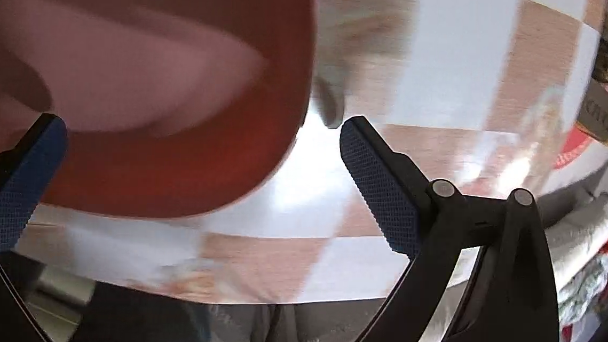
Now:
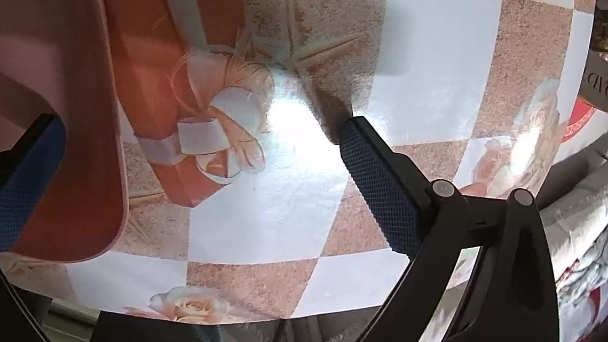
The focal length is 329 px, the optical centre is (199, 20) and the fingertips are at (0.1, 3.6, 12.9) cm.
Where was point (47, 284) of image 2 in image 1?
[45, 252]
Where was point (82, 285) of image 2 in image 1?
[84, 254]
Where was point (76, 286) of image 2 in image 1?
[77, 255]
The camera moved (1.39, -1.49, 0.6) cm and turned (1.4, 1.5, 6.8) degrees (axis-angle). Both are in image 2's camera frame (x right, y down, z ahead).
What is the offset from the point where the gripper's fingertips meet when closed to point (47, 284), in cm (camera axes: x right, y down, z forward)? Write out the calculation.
Same point in image 1: (45, 252)
Lens distortion: too large to triangulate
Depth by eye: about 14.8 cm
Right of the camera: about -10.1 cm
Down from the camera: about 17.6 cm
Offset = (right, down, depth) - fingertips = (-10.1, 17.6, 14.8) - (0.1, 3.6, 12.9) = (-10.2, 14.0, 1.9) cm
Between the fingers? no
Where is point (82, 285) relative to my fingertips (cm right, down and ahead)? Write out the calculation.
Same point in image 1: (84, 254)
Lens distortion: too large to triangulate
Depth by eye: about 14.7 cm
Right of the camera: about -7.4 cm
Down from the camera: about 16.7 cm
Offset = (right, down, depth) - fingertips = (-7.4, 16.7, 14.7) - (0.1, 3.6, 12.9) = (-7.5, 13.1, 1.8) cm
Between the fingers? no
